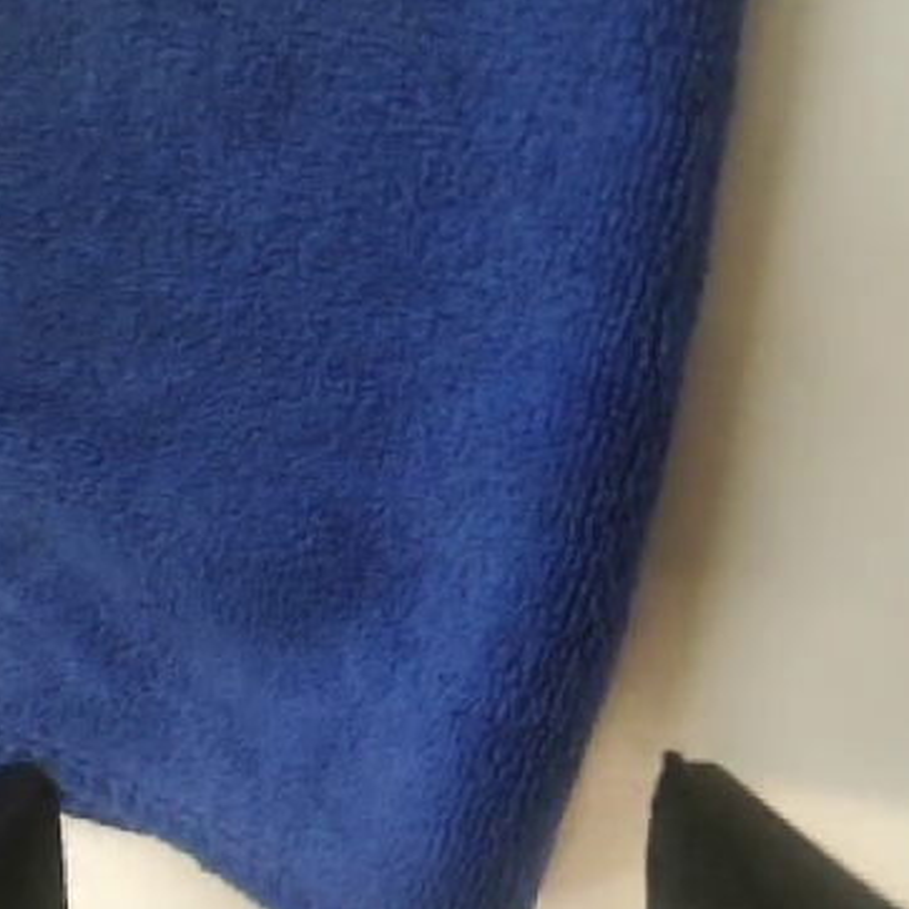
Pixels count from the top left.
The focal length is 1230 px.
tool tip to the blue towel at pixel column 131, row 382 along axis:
5.3cm
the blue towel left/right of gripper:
left
